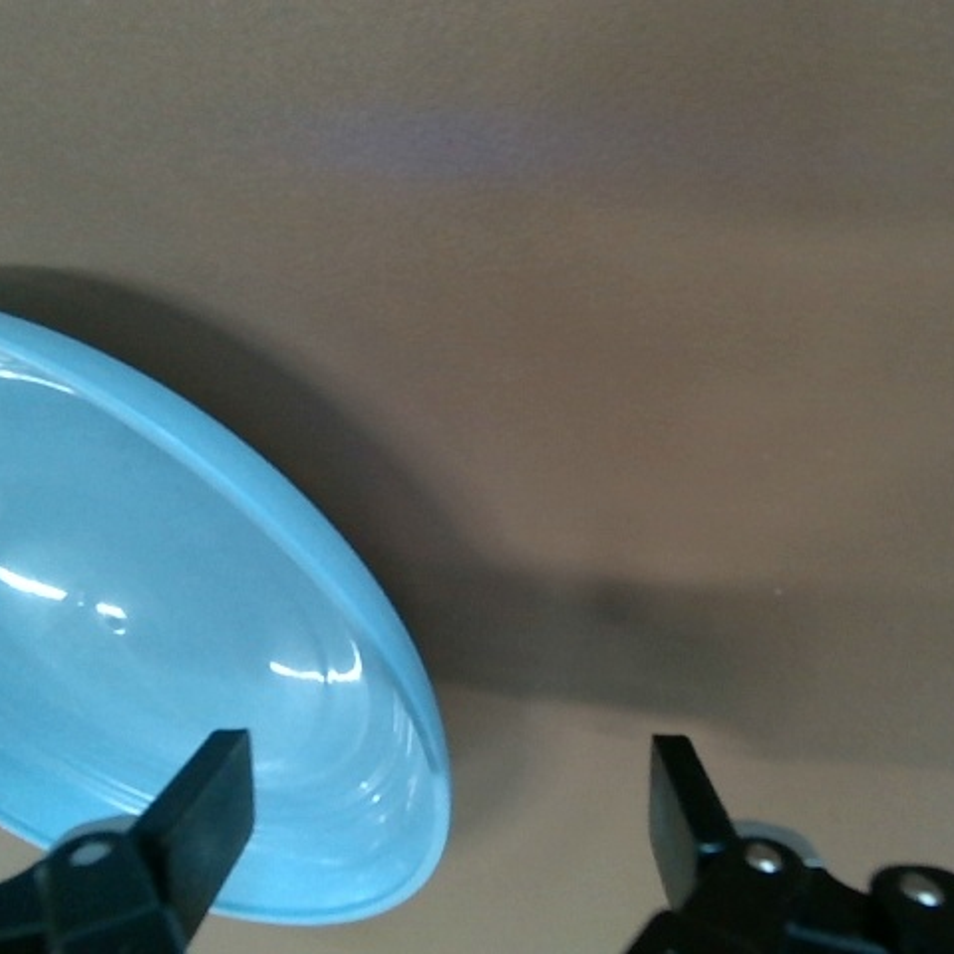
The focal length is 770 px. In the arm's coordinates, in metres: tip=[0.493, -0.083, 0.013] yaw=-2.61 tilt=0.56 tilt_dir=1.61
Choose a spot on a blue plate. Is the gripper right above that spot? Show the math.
Blue plate: pixel (102, 587)
Spot straight below the gripper: (457, 760)
Error right in the picture ~ -0.094 m
Error up in the picture ~ 0.017 m
Picture right, in the arm's axes = (cos(yaw), sin(yaw)) = (cos(-2.61), sin(-2.61)) = (-0.862, -0.507)
Picture up, in the arm's axes = (-sin(yaw), cos(yaw)) = (0.507, -0.862)
Move = error right * picture right + error up * picture up = -0.094 * (-0.862, -0.507) + 0.017 * (0.507, -0.862) = (0.090, 0.033) m
Goal = tip + move = (0.493, -0.083) + (0.090, 0.033) = (0.583, -0.050) m
Distance to move = sqrt(0.090**2 + 0.033**2) = 0.096 m
Lined up (within 0.02 m)? 0.096 >= 0.02, so no
